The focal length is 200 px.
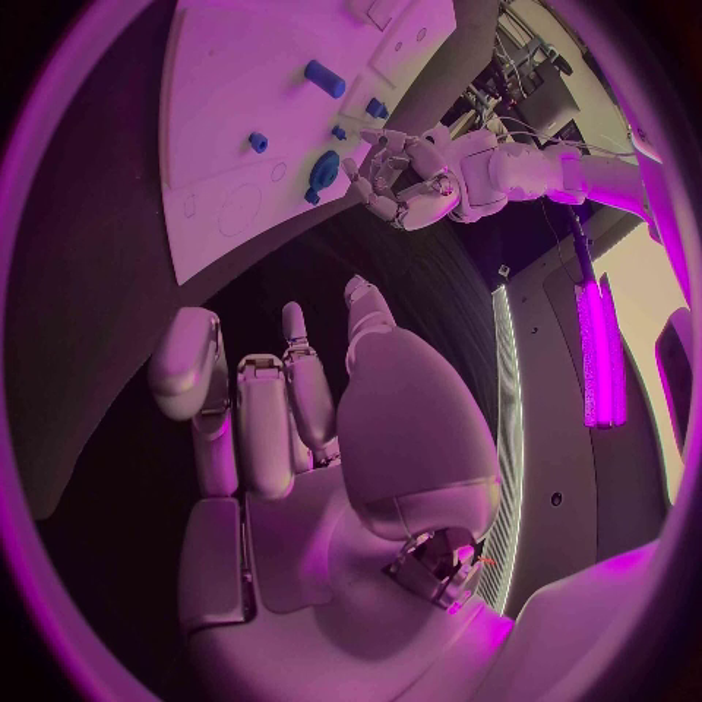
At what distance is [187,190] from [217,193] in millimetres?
36

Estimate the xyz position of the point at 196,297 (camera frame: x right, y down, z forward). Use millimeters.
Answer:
(-214, -61, 232)

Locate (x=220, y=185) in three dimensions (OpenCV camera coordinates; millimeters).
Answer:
(-123, -131, 144)

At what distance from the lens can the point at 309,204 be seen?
0.323 m

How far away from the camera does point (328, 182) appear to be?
277mm

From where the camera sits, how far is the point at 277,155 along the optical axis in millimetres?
177

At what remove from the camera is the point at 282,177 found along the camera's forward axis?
8.48 inches

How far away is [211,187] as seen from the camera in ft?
0.452

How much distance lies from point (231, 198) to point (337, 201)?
1.022 ft

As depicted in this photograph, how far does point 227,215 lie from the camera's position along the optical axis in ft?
0.604

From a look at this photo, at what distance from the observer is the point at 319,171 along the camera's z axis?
0.252 metres

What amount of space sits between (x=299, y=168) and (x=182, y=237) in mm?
170

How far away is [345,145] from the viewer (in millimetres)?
262

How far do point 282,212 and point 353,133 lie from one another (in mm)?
157

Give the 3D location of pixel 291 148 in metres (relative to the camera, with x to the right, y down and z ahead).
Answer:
(-0.065, -0.196, 0.185)

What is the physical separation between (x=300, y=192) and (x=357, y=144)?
132 millimetres

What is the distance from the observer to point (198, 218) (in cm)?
14.9
